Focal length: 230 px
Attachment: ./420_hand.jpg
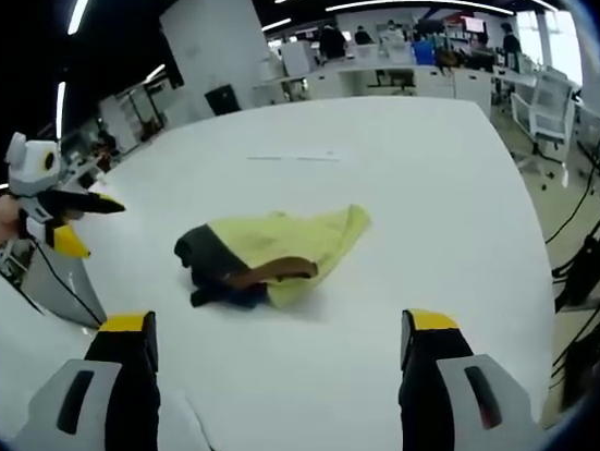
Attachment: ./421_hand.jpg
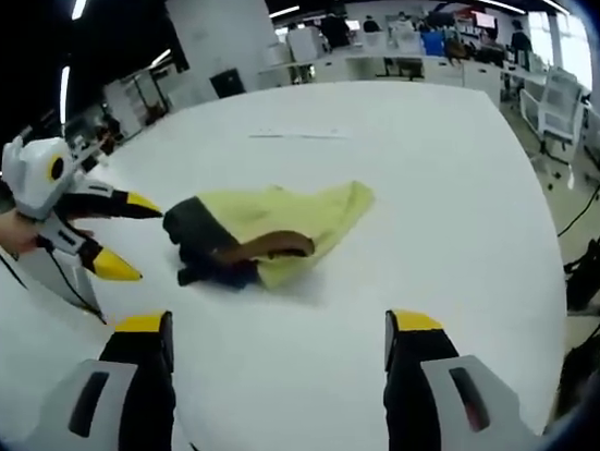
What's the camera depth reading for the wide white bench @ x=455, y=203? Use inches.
Roughly 11.0 inches.
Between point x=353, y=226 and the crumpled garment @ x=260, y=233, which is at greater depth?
Point x=353, y=226.
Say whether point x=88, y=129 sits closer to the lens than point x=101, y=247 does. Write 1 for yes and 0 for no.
0
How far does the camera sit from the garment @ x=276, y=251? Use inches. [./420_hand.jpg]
Roughly 10.9 inches.
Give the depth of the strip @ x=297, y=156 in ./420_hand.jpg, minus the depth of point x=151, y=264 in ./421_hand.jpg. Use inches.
10.0 inches.
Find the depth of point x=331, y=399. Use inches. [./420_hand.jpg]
Roughly 7.2 inches.
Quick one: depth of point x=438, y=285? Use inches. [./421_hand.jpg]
Roughly 8.2 inches.
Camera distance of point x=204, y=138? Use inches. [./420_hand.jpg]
Roughly 41.0 inches.
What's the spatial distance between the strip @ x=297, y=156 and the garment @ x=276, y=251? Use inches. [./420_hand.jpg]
Roughly 14.8 inches.
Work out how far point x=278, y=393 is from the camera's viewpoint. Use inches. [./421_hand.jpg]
Roughly 6.7 inches.
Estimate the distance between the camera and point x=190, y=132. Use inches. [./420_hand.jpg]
Roughly 52.6 inches.
